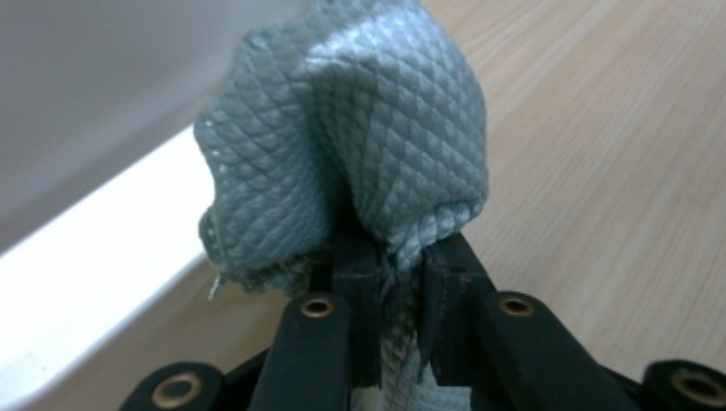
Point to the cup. I don't see any cup in this image.
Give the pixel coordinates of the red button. I don't see the red button anywhere in the frame.
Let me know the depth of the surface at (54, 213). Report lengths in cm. Roughly 20.3cm.
